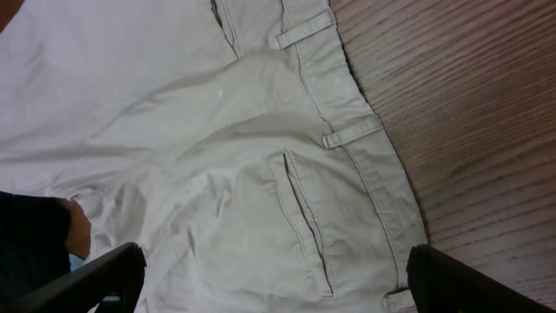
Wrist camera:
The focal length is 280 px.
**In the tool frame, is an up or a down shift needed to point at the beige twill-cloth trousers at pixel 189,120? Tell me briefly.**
The gripper should go down.

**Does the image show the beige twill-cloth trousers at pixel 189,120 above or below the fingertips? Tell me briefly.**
The beige twill-cloth trousers at pixel 189,120 appears above the fingertips in the image.

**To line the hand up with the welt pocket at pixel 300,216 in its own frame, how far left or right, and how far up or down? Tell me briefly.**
The gripper should go 0.023 m right and 0.100 m down.

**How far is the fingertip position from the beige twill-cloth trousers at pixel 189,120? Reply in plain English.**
Distance from the fingertips to the beige twill-cloth trousers: 0.259 m.

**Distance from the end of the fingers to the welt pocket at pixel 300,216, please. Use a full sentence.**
From the fingertips, the distance to the welt pocket at pixel 300,216 comes to 0.188 m.

